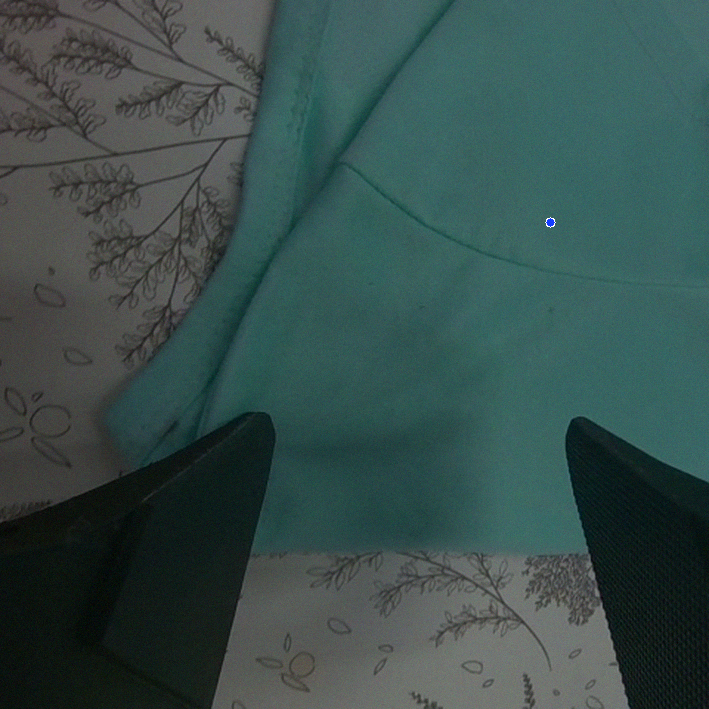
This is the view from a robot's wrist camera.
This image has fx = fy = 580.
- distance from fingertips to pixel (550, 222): 9.3 cm
